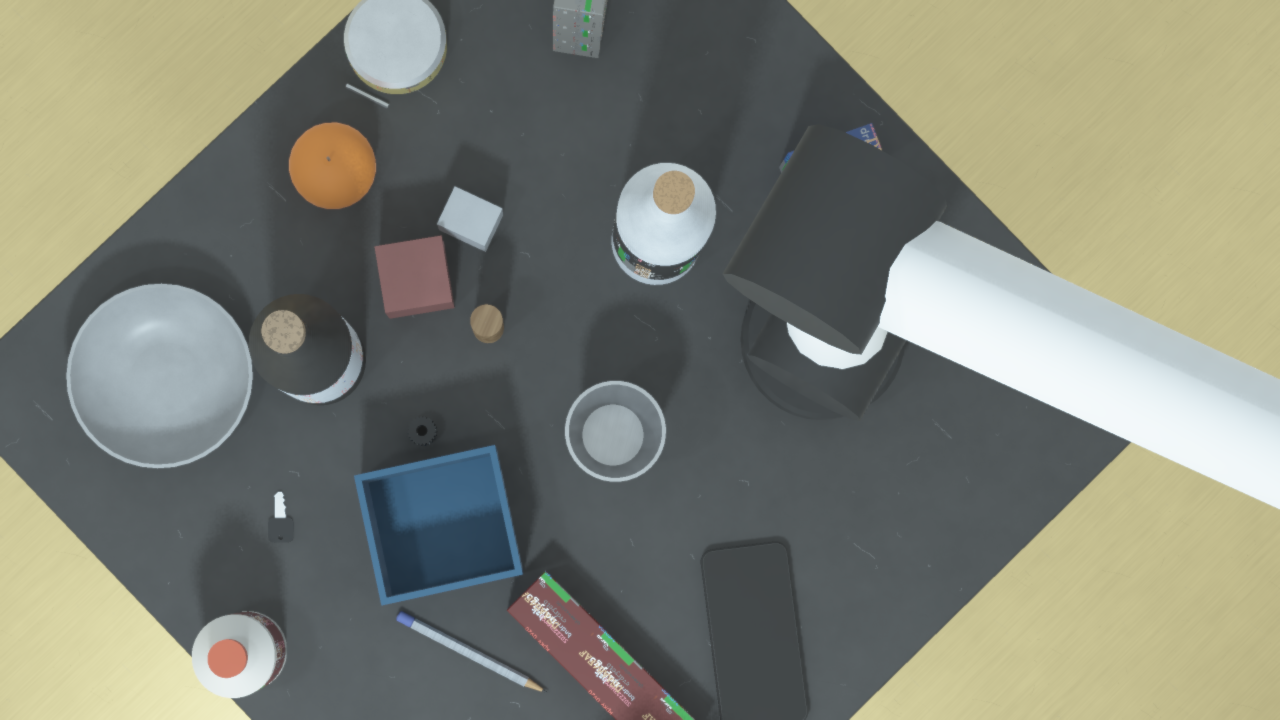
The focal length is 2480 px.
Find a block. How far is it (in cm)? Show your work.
Location: (470, 219)
Edge pixels: (445, 207), (495, 230)
Apparent size = sqrt((495 - 445)**2 + (230 - 207)**2) = 55 px
Real size ~ 4.6 cm
Depth = focal length * real size / apparent size = 2480 * 4.6 / 55 = 207.4 cm
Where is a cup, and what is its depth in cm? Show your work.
Location: (615, 431)
Edge pixels: (565, 431), (665, 431)
Apparent size = 665 - 565 = 100 px
Real size ~ 8.2 cm
Depth = focal length * real size / apparent size = 2480 * 8.2 / 100 = 203.4 cm
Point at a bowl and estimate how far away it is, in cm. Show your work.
Location: (159, 375)
Edge pixels: (94, 441), (224, 311)
Apparent size = sqrt((224 - 94)**2 + (441 - 311)**2) = 184 px
Real size ~ 15.1 cm
Depth = focal length * real size / apparent size = 2480 * 15.1 / 184 = 203.5 cm
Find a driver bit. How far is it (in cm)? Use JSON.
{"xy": [367, 95], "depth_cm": 209.2}
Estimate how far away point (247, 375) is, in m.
2.042
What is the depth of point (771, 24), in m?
2.114
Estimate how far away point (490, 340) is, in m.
2.059
